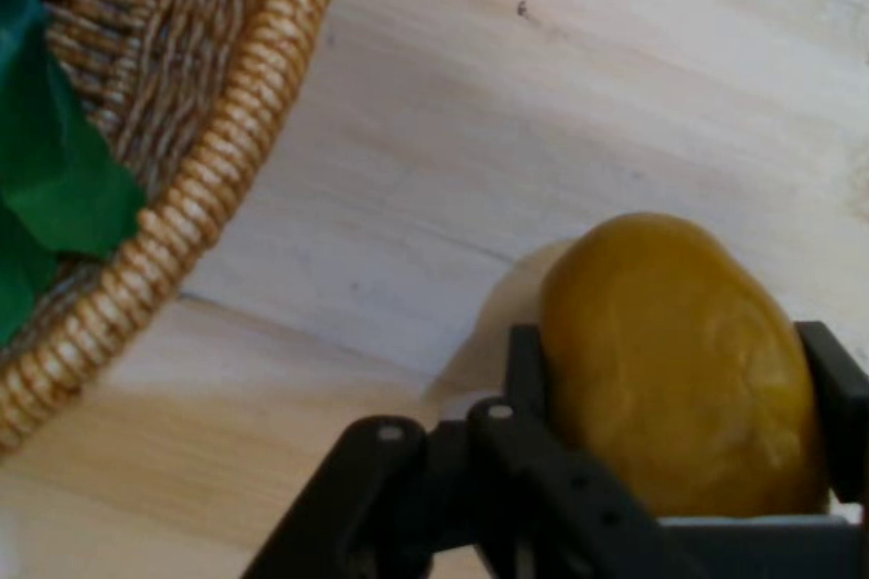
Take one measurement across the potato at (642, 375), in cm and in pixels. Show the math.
True size ≈ 4.4 cm
Endpoints: (552, 389), (804, 351)
Size in the image = √((804 - 552)² + (389 - 351)²) = 255 px
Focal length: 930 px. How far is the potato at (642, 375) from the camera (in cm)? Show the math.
Distance = focal length · true size / size in the image = 930 · 4.4 / 255 = 16.0 cm
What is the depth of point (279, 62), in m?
0.149
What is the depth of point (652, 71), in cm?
23.9
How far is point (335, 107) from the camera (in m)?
0.225
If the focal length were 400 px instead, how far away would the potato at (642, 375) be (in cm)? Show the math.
Distance = focal length · true size / size in the image = 400 · 4.4 / 255 = 6.9 cm
